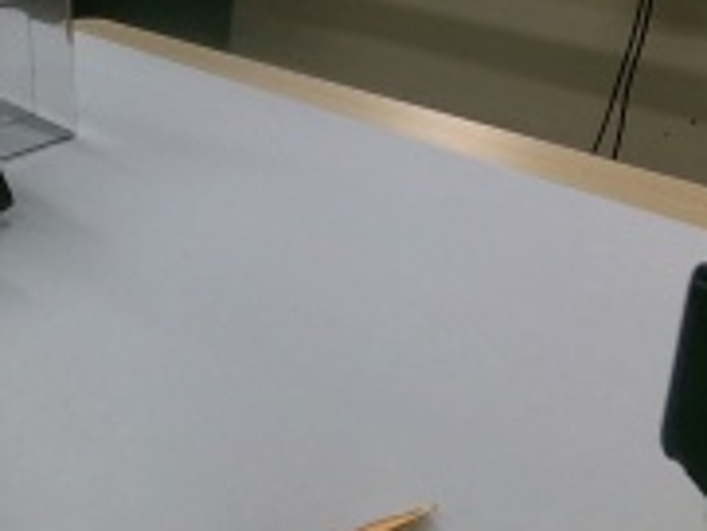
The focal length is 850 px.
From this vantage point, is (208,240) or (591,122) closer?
(208,240)

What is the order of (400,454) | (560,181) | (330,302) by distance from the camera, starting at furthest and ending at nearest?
(560,181), (330,302), (400,454)

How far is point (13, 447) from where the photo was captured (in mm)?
255

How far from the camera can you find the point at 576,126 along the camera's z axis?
1623mm

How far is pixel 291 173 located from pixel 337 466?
0.702 feet

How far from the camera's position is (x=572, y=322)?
355 mm

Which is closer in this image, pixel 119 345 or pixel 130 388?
pixel 130 388

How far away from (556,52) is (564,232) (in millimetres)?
1243

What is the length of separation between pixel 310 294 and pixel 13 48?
210mm

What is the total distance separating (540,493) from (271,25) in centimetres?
172.8

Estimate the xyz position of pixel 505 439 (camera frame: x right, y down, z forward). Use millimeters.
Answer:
(47, 55, 289)

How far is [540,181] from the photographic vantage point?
0.471m

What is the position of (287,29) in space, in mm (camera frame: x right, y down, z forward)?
(-147, -517, 1850)

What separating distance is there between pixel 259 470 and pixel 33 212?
19.5cm

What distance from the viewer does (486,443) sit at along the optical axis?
0.940ft

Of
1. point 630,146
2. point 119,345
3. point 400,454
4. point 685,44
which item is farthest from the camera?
point 630,146

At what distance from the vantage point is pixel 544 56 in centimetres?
159.6

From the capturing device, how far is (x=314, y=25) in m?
1.813

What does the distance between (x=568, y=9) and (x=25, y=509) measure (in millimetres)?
1477

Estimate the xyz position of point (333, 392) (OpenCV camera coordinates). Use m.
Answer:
(-0.008, 0.044, 0.299)

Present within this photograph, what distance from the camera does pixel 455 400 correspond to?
303 millimetres

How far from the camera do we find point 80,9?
1154 millimetres

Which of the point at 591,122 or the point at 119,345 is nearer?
the point at 119,345
